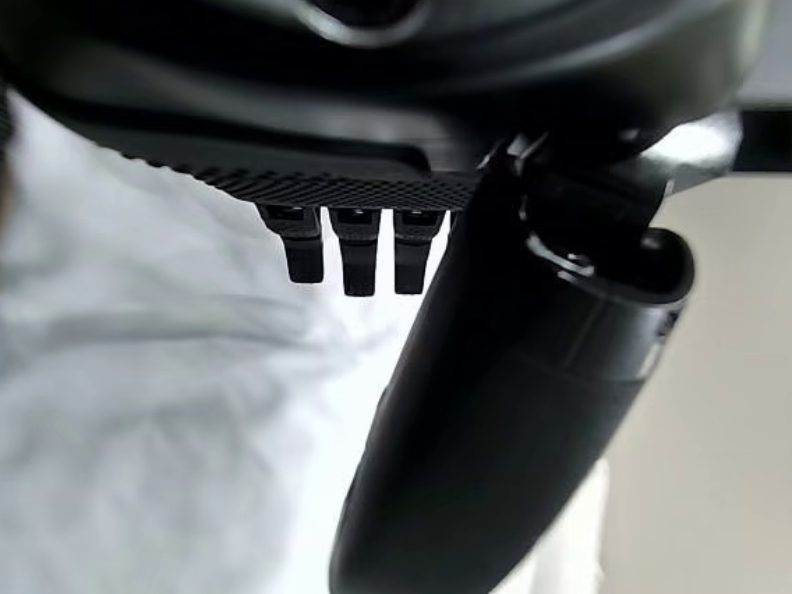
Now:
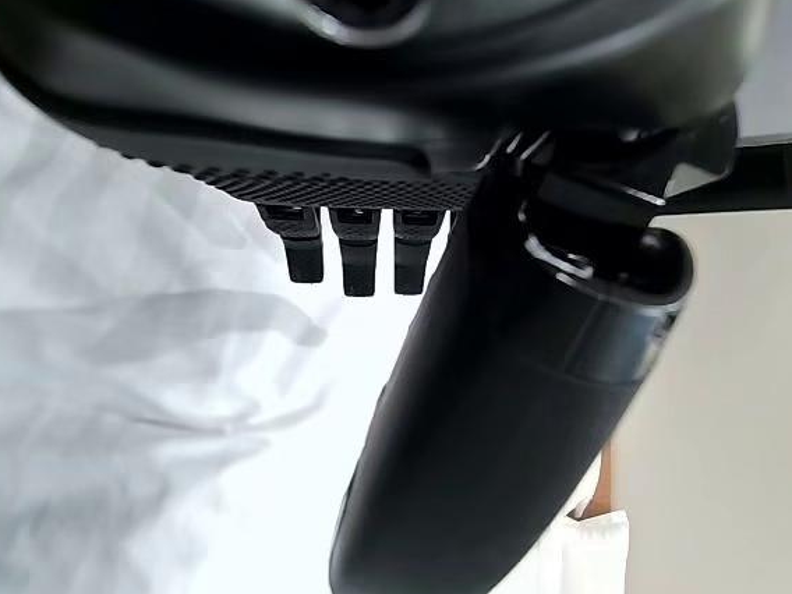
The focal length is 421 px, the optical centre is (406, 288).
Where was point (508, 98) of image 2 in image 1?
on the gripper
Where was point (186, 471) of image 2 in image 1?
[259, 368]
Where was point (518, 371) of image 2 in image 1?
on the gripper
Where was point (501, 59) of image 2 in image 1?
on the gripper
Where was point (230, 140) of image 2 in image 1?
on the gripper
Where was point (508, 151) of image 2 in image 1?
on the gripper
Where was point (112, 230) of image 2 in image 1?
hidden
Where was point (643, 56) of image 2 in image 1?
on the gripper
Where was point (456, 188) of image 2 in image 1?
on the gripper
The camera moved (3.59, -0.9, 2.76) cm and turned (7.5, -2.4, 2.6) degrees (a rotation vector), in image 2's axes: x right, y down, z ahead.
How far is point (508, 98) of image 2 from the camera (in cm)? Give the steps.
Match in image 1: it moves with the camera, so can't triangulate
Estimated depth ≈ 5.2 cm
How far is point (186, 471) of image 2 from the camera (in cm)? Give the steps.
Match in image 1: (259, 368)
Lens distortion: small
Corrected for the turn = (259, 368) rotated by (-7.5, 2.4, -2.6) degrees = (279, 432)
Disparity in x = 279 - 186 = 93 px
Pixels from centre = 279 - 406 = -127 px
Depth = (focal length * move right - pixels from centre * move ahead) / disparity = (421 * 3.59 - (-127) * 2.76) / 93 = (1511.39 - (-350.52)) / 93 = 1861.91 / 93 = 20.0 cm
